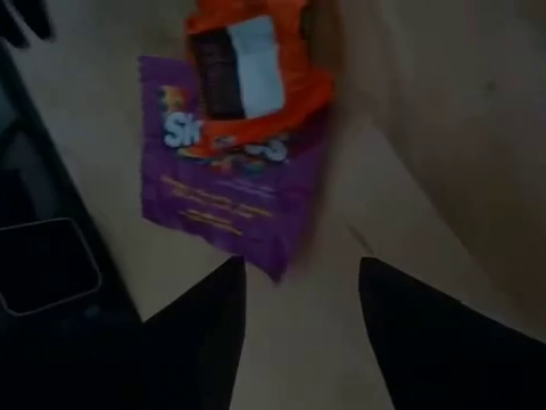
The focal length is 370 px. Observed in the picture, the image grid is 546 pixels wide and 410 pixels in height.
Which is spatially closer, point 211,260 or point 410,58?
point 410,58

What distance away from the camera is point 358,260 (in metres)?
0.127

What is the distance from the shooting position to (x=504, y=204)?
10.4cm

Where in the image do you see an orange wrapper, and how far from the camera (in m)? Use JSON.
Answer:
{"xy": [245, 79], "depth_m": 0.117}

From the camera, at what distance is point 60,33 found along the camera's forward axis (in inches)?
7.69

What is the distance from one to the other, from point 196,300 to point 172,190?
0.090 m

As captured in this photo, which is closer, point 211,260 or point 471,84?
point 471,84

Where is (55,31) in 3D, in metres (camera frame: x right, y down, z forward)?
(-0.118, -0.094, 0.198)

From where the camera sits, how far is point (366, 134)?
0.121 metres

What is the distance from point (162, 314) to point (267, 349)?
0.303ft

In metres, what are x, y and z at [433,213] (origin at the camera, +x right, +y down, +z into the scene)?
(0.049, 0.003, 0.113)

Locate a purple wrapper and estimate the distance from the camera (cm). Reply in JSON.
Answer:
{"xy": [229, 187], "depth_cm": 13.6}

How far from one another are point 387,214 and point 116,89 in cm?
14.0

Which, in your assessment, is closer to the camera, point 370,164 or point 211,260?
point 370,164

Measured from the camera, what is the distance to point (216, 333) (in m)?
0.068

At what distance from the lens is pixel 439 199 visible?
112mm

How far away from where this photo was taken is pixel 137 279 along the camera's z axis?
186 millimetres

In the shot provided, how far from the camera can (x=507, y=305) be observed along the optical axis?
10.6cm

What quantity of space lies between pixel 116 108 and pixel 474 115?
0.155 m
